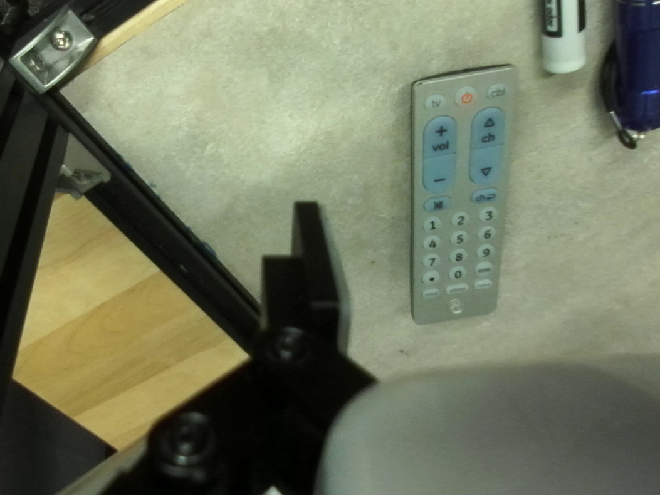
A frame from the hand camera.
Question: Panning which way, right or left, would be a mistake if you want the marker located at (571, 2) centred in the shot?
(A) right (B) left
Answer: B

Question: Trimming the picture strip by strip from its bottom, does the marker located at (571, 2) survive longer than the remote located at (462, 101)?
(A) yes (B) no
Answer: A

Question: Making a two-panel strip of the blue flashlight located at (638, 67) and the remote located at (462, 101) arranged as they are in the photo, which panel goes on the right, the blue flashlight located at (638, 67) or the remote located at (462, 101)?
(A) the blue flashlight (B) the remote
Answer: A

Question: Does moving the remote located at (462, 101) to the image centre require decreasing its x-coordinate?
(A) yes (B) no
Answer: A

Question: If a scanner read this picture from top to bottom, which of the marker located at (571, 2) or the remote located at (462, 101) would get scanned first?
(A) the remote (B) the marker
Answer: B

